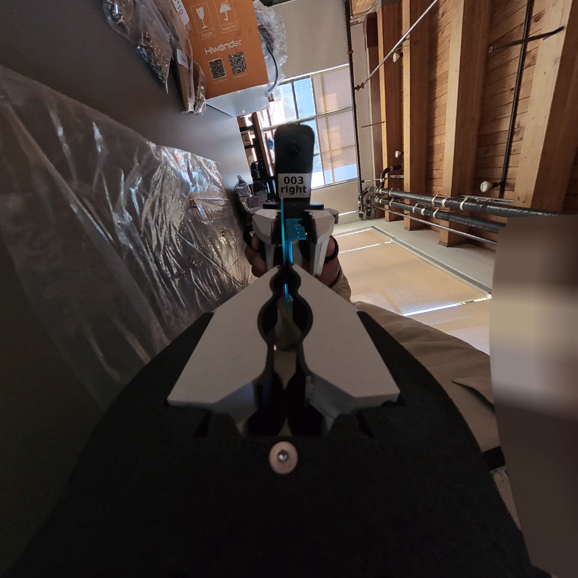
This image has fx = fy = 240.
**Note to self: check how much farther the point at (404, 82) is from the camera than the point at (570, 26). No need to be exact. Reply in plain English.**
Around 7 ft, I think.

**How far does the camera sit from the point at (410, 190)? No need to be exact. Reply in plain English.**
Roughly 15 ft.

**For the point at (303, 215) and the point at (168, 206), whose distance to the camera is larger? Reply in plain English.**
I think the point at (303, 215).

